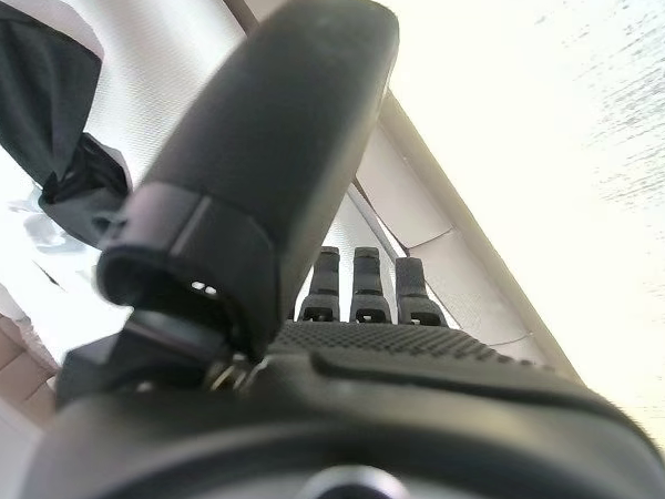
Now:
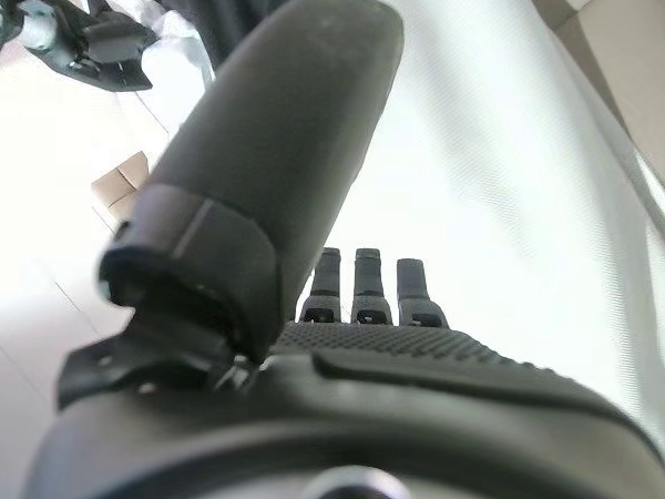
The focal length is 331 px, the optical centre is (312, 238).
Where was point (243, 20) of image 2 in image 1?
[32, 100]
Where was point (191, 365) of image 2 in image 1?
on the gripper
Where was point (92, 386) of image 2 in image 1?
on the gripper
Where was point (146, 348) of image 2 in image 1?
on the gripper
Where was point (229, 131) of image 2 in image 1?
on the gripper
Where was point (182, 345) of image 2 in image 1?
on the gripper
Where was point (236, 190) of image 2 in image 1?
on the gripper
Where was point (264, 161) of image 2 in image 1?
on the gripper
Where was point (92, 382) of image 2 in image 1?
on the gripper
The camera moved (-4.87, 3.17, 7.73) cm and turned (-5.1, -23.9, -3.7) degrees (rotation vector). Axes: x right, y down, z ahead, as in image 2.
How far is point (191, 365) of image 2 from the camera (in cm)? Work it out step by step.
Same point in image 1: it moves with the camera, so can't triangulate
Estimated depth ~ 5.3 cm
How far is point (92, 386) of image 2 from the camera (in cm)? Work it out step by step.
Same point in image 1: it moves with the camera, so can't triangulate
Estimated depth ~ 5.4 cm
